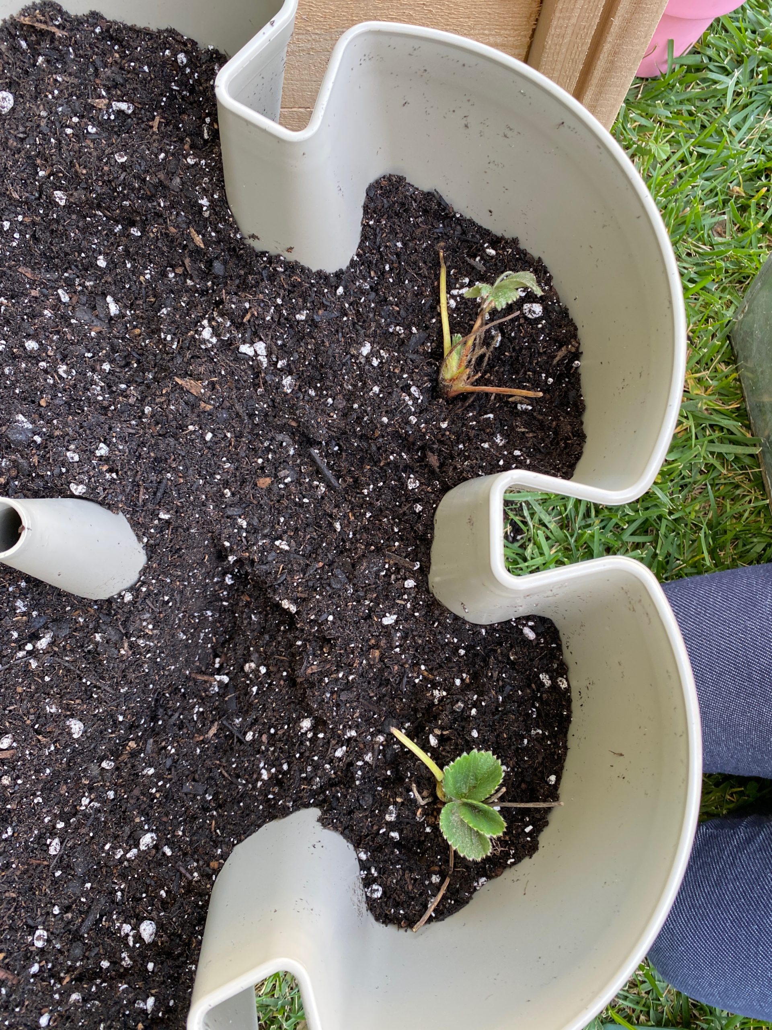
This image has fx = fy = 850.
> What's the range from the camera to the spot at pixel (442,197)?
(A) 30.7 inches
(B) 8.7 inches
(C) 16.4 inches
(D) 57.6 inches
(C) 16.4 inches
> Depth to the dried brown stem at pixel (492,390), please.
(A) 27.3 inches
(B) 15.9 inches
(B) 15.9 inches
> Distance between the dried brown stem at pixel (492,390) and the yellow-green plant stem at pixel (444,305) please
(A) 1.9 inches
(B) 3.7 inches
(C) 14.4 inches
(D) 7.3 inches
(A) 1.9 inches
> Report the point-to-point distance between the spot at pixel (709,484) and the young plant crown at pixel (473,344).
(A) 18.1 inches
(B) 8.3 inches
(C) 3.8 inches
(B) 8.3 inches
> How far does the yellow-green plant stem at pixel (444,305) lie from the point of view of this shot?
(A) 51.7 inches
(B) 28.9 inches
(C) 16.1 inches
(C) 16.1 inches
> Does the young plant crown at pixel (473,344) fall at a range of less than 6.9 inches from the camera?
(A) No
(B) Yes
(A) No
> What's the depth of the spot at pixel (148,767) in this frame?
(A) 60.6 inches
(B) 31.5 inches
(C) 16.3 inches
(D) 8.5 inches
(C) 16.3 inches
